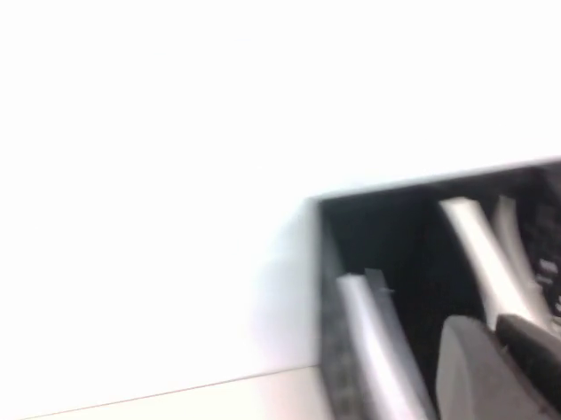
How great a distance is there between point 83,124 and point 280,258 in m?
0.199

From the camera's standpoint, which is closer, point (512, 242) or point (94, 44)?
point (94, 44)

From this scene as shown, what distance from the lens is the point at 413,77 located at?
349 millimetres

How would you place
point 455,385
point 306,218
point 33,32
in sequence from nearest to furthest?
point 455,385
point 33,32
point 306,218

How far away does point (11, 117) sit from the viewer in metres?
0.313

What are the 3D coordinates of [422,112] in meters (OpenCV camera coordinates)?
(0.097, -0.067, 0.370)

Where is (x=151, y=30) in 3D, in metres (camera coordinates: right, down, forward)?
(-0.070, -0.098, 0.294)

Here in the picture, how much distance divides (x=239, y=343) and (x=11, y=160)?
295 mm

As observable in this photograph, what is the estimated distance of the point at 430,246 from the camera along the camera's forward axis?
0.439 meters

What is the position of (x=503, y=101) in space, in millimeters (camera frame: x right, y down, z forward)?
(155, -76, 378)

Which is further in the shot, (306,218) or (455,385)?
(306,218)

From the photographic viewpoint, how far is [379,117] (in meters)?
0.364

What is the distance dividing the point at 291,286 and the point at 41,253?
21.2 centimetres

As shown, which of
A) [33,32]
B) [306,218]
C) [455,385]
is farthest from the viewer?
[306,218]

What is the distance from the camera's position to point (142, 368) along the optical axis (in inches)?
21.17

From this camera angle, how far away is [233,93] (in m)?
0.331

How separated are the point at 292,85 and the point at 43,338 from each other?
1.044 feet

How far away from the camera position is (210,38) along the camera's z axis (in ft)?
0.997

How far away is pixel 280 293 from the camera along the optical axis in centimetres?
49.4

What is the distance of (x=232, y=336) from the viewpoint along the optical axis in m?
0.530

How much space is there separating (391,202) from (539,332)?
0.319 meters

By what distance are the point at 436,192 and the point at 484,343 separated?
0.336 m
